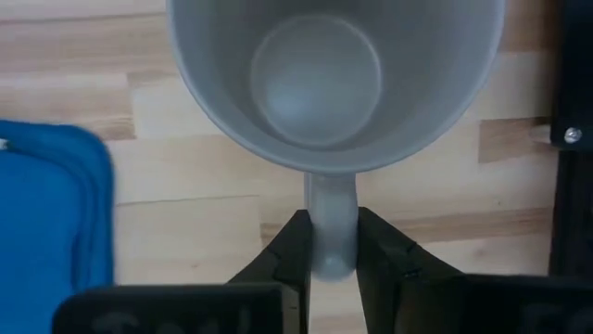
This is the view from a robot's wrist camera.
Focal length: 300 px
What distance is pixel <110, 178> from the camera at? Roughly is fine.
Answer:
approximately 0.20 meters
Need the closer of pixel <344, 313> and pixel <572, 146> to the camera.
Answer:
pixel <572, 146>
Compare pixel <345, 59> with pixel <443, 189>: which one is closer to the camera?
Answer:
pixel <345, 59>
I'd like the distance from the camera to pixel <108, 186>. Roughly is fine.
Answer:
approximately 0.20 meters
